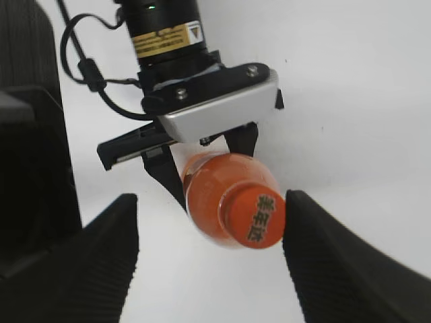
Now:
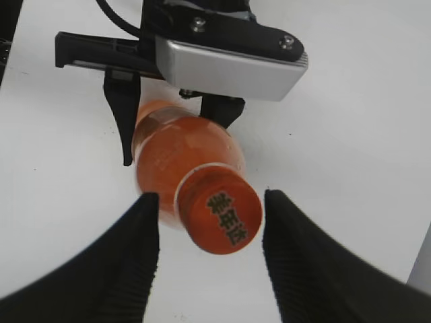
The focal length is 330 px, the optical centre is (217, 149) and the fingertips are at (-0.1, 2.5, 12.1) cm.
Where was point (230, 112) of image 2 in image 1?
[249, 137]
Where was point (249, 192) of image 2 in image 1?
[271, 194]
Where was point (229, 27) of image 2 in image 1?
[206, 82]
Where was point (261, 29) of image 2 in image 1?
[231, 71]
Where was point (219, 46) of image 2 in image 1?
[203, 99]
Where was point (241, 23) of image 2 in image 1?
[214, 74]
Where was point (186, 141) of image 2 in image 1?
[214, 177]
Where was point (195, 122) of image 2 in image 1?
[217, 160]
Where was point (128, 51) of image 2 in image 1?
[150, 133]
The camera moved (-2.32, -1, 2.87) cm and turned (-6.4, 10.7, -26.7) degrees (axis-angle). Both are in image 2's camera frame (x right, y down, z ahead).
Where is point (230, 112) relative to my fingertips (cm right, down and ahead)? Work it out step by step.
Same point in image 1: (249, 137)
Lens distortion: small
With the camera's turn undone = (249, 137) rotated by (6.4, -10.7, 26.7) degrees = (200, 103)
Disparity in x = 200 − 230 = -30 px
Pixels from centre = 200 − 217 = -17 px
Depth = (focal length × move right − pixels from centre × move ahead) / disparity = (330 × (-2.32) − (-17) × 2.87) / (-30) = (-765.6 − (-48.79)) / (-30) = -716.81 / (-30) = 23.9 cm
Right of the camera = (x − centre x) × depth / focal length = (230 − 217) × 23.9 / 330 = 0.9 cm
Down from the camera = (y − centre y) × depth / focal length = (112 − 149) × 23.9 / 330 = -2.7 cm
From the fingertips = (right, down, depth) − fingertips = (0.9, -2.7, 23.9) − (-0.1, 2.5, 12.1) = (1.0, -5.2, 11.8) cm
Would the fingertips close on that exact spot? no
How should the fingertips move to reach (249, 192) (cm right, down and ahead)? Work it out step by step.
Same point in image 1: (271, 194)
Lens distortion: small
With the camera's turn undone = (271, 194) rotated by (6.4, -10.7, 26.7) degrees = (194, 163)
Disparity in x = 194 − 249 = -55 px
Pixels from centre = 194 − 217 = -23 px
Depth = (focal length × move right − pixels from centre × move ahead) / disparity = (330 × (-2.32) − (-23) × 2.87) / (-55) = (-765.6 − (-66.01)) / (-55) = -699.59 / (-55) = 12.7 cm
Right of the camera = (x − centre x) × depth / focal length = (249 − 217) × 12.7 / 330 = 1.2 cm
Down from the camera = (y − centre y) × depth / focal length = (192 − 149) × 12.7 / 330 = 1.7 cm
From the fingertips = (right, down, depth) − fingertips = (1.2, 1.7, 12.7) − (-0.1, 2.5, 12.1) = (1.3, -0.8, 0.6) cm
Would the fingertips close on that exact spot? maybe
